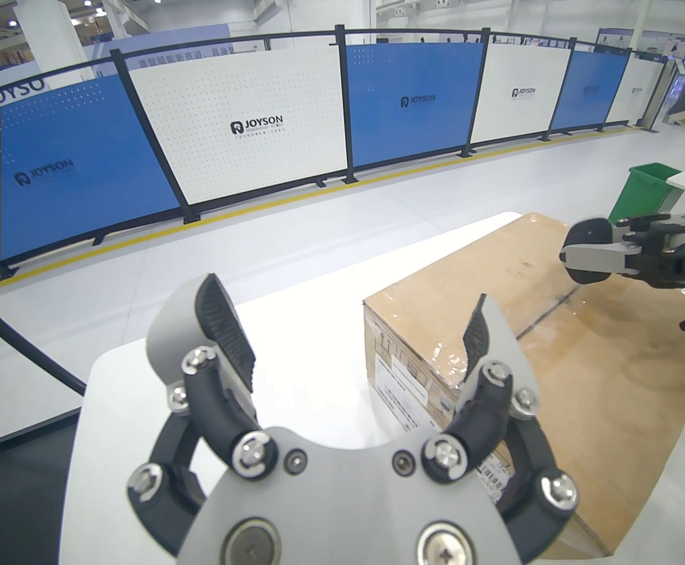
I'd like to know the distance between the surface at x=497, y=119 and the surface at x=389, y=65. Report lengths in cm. Straight line: 151.2 centimeters.
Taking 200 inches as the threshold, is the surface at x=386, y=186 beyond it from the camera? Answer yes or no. No
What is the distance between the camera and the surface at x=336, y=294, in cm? 49.9 centimeters from the camera.
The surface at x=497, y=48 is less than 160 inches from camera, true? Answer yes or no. Yes
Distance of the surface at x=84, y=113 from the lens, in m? Roughly 1.509 meters from the viewpoint.
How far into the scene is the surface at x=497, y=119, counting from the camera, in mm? About 2768 millimeters from the camera.
